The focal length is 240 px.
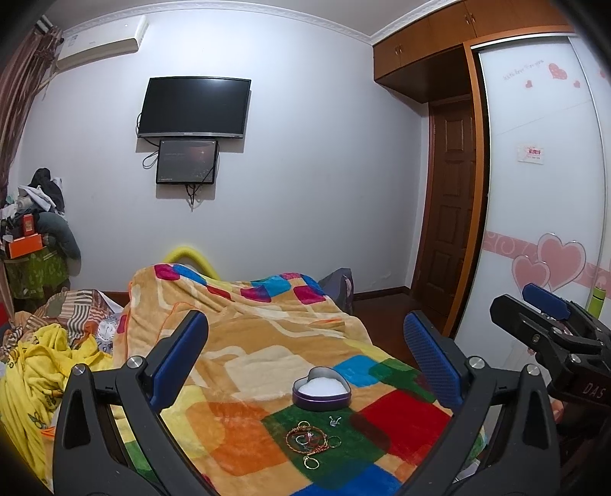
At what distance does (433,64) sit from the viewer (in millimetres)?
1128

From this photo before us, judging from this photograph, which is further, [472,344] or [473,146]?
[473,146]

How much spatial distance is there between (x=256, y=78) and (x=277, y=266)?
140.3cm

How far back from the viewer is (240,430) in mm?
242

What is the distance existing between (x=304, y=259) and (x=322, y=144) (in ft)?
2.92

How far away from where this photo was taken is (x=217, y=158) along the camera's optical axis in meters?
1.40

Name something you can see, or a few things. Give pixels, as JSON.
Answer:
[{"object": "braided orange-red bracelet", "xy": [304, 435]}]

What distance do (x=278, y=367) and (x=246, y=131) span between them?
1460 mm

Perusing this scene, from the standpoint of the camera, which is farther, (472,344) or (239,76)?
(239,76)

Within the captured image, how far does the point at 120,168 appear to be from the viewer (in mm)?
1137

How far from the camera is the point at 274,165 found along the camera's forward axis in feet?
5.08

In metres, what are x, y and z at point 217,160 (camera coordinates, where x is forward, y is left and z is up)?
(1.399, 0.579, 0.562)

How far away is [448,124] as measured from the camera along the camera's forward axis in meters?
1.68

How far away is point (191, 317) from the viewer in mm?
98

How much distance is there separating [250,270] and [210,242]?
14.04 inches

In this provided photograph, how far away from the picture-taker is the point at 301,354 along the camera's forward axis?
0.50 metres

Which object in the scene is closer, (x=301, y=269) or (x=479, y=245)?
(x=479, y=245)

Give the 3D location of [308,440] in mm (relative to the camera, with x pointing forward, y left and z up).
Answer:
(257, -4, -286)
